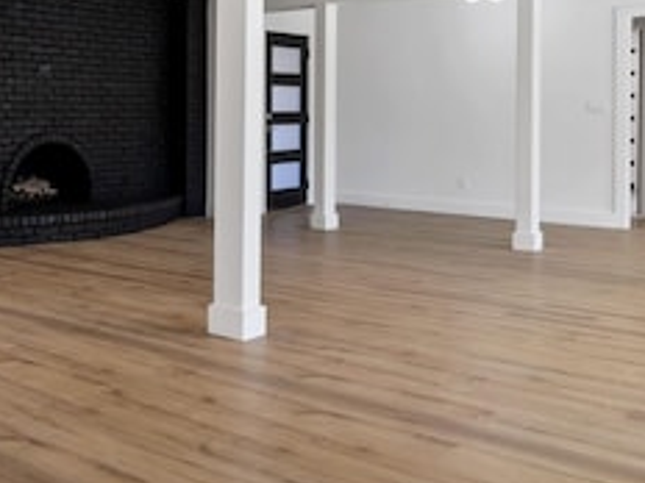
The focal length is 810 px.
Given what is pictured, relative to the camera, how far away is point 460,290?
5.66 meters

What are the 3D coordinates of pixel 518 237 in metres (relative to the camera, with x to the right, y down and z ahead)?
(1.55, -0.08, 7.44)

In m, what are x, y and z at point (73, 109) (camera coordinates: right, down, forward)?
(-2.49, -1.31, 7.73)

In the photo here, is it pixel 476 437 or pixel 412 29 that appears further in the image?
pixel 412 29

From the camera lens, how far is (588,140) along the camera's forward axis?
8.96m

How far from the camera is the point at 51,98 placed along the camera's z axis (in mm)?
7446

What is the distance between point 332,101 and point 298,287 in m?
3.25

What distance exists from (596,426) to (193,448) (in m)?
1.46

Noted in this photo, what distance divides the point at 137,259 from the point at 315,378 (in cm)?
308

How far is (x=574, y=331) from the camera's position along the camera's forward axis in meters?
4.69

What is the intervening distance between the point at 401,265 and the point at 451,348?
7.57ft

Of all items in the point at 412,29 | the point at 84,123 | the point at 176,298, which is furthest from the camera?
the point at 412,29

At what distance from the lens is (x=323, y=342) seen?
416 centimetres

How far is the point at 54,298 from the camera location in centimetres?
478

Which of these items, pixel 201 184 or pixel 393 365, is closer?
pixel 393 365

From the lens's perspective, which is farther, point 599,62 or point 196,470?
point 599,62

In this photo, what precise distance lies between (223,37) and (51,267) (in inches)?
104

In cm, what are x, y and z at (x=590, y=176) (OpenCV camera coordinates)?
(256, -72, 900)

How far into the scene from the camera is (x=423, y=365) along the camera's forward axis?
12.8 feet

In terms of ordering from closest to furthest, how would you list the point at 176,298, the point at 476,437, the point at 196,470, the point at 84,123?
1. the point at 196,470
2. the point at 476,437
3. the point at 176,298
4. the point at 84,123

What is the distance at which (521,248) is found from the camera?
7.39 m

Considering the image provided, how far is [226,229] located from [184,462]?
160cm

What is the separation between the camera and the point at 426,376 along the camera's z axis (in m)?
3.74
